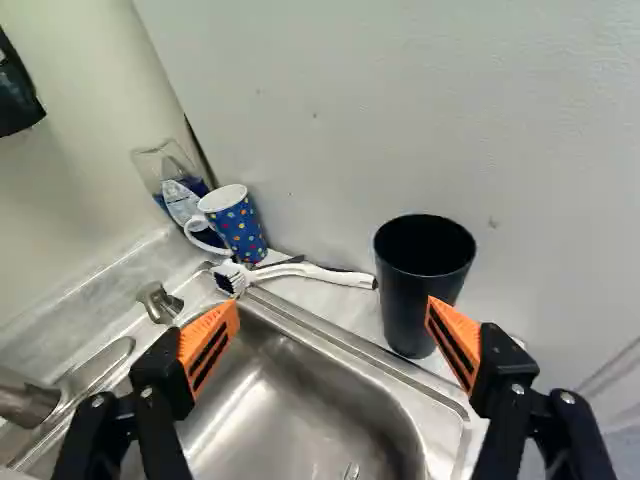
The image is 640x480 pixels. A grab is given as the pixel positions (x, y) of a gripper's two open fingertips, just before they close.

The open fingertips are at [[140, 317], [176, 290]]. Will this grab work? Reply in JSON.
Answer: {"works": true}

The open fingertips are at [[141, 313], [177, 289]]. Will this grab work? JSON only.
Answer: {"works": true}

